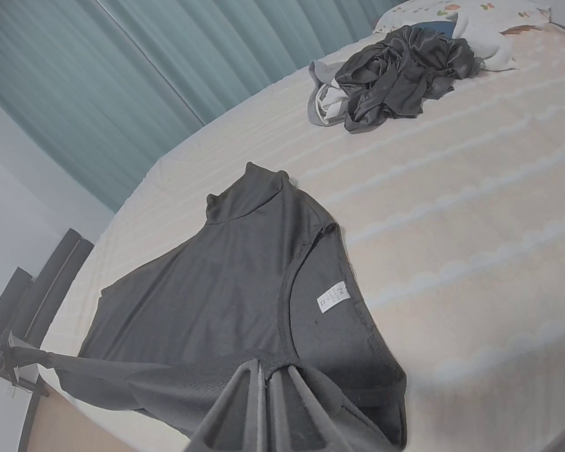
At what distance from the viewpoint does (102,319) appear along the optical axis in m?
0.408

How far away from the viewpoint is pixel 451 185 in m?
0.227

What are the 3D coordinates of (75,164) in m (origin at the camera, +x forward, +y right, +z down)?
(1.814, -2.145, -0.698)

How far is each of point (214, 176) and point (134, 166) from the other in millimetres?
1852

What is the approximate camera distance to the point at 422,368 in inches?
5.41

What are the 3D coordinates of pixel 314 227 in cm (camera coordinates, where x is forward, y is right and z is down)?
(28.1, 3.9, 0.2)

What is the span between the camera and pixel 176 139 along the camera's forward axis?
173.2 cm

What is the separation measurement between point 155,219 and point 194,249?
0.354m

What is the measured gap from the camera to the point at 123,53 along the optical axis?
1196mm

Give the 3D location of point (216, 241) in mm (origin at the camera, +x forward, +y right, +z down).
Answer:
(371, -109, 25)

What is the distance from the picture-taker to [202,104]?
1.525 metres

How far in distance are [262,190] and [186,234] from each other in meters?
0.196

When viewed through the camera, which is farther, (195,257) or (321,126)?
(321,126)

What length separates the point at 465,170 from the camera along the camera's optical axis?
229 mm

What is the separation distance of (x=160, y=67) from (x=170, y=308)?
5.685ft

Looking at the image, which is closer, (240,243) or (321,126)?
(240,243)

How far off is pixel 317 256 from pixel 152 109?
190.6 centimetres

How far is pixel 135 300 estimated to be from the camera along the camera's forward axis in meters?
0.382

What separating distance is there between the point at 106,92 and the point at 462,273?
7.425 ft

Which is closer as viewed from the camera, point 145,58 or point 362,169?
point 362,169

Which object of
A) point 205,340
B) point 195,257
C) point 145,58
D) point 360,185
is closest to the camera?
point 205,340

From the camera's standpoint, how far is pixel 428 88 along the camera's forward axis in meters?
0.349

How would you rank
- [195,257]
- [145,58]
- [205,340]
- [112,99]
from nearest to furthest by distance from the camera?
[205,340] → [195,257] → [145,58] → [112,99]
